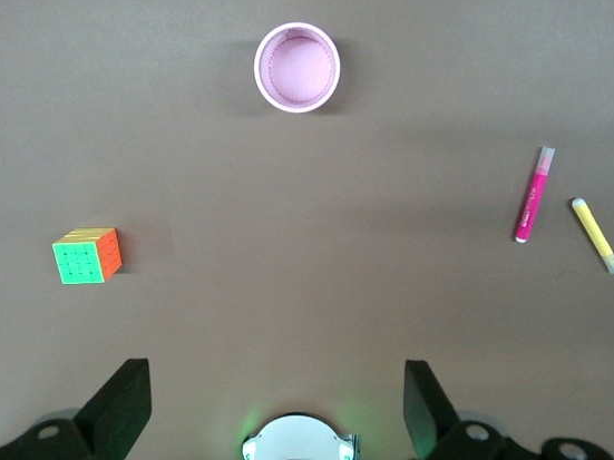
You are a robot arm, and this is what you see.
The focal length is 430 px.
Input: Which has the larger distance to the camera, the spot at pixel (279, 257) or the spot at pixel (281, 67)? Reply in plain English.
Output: My answer is the spot at pixel (279, 257).
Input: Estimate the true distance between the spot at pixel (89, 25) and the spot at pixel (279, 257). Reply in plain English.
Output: That's roughly 15.1 inches.
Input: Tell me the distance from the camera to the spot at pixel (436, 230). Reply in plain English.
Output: 23.8 inches.
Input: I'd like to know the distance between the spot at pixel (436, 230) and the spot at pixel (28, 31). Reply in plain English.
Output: roughly 23.1 inches
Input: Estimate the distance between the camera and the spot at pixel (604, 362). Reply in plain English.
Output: That's 26.5 inches.
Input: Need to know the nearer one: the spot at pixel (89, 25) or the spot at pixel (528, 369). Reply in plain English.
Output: The spot at pixel (89, 25).
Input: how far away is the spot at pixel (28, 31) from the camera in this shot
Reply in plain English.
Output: Roughly 20.7 inches.
